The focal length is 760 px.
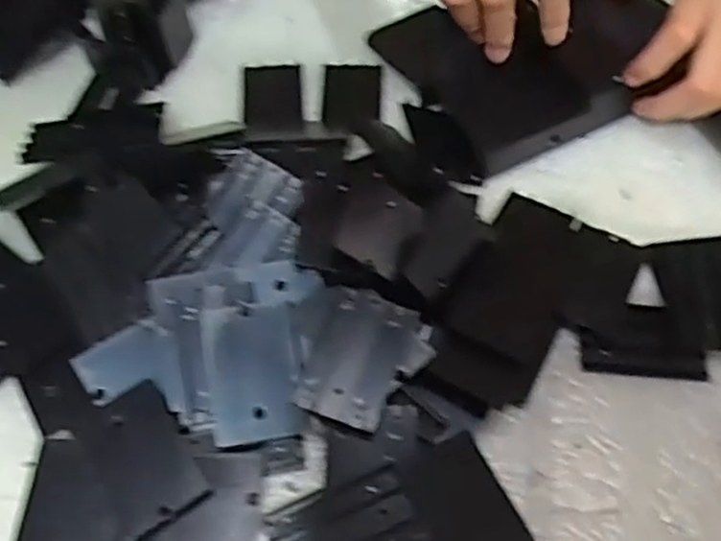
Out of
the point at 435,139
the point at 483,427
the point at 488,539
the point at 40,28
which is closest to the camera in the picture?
the point at 488,539

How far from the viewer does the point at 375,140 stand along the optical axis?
39.3 centimetres

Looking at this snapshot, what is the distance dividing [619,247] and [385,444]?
153 millimetres

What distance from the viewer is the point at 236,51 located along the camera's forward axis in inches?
17.73

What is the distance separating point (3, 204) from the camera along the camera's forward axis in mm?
372

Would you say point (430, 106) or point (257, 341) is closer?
point (257, 341)

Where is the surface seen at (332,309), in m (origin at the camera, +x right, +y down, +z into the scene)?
(-0.012, 0.016, 0.319)

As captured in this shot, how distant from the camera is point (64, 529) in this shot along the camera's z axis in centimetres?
29.0

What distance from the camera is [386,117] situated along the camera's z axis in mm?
410

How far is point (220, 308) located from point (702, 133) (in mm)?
271

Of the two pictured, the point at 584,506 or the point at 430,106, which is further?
the point at 430,106

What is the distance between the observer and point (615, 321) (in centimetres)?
34.2

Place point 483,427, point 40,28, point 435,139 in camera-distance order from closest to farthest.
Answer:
point 483,427 → point 435,139 → point 40,28

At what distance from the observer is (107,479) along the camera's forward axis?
0.297m

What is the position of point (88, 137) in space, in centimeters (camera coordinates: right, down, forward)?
(-14.1, -6.9, 39.2)

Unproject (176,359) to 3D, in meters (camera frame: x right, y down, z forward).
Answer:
(-0.076, 0.037, 0.314)

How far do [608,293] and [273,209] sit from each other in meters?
0.158

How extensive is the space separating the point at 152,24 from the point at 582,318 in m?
0.275

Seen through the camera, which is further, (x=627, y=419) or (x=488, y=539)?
(x=627, y=419)

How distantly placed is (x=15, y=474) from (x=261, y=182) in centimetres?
16.1

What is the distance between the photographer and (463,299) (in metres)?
0.333

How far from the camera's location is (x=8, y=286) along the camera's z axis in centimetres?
35.0

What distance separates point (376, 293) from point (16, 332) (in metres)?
0.161
